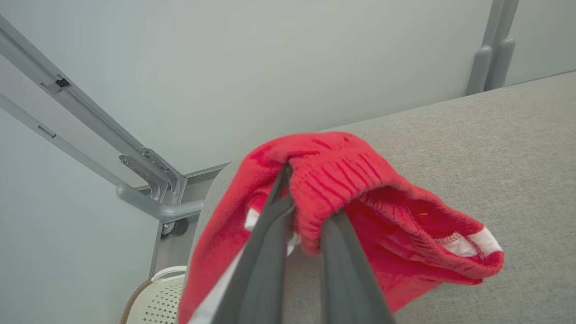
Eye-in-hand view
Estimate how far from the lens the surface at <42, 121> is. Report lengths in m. About 0.485 m from the camera.
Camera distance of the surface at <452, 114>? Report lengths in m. 0.289 m, roughly.
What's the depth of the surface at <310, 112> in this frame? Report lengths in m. It's roughly 0.635 m from the lens.
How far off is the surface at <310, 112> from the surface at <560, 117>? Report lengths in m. Roughly 0.471 m in a straight line.
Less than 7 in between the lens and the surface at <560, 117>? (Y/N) N
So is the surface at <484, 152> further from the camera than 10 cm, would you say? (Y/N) Y
